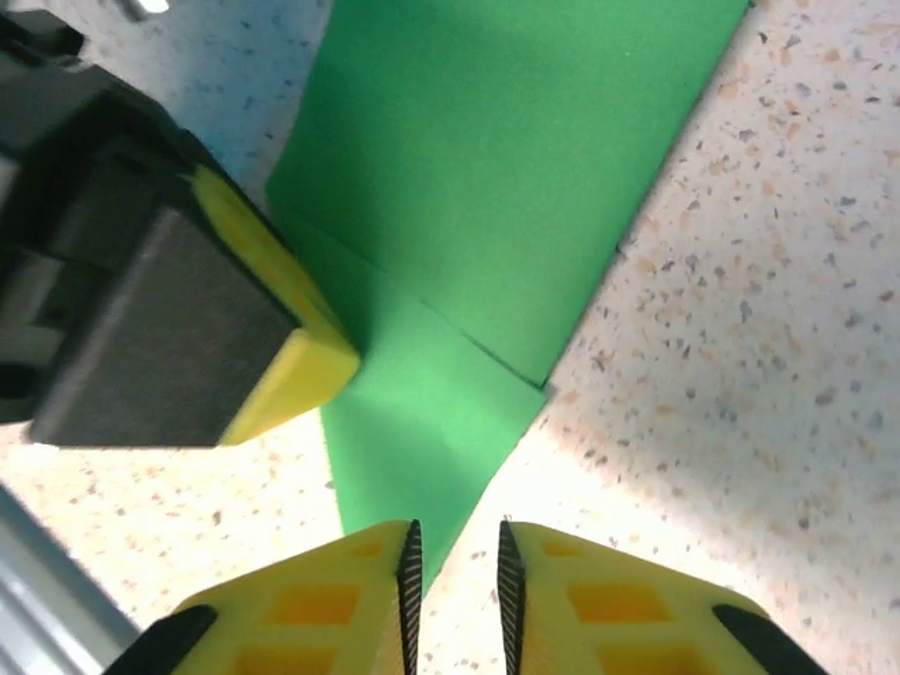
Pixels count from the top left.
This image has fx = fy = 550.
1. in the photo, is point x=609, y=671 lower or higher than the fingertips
lower
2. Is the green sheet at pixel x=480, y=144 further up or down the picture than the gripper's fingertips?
up
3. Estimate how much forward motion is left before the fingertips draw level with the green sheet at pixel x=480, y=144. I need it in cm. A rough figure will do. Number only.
8
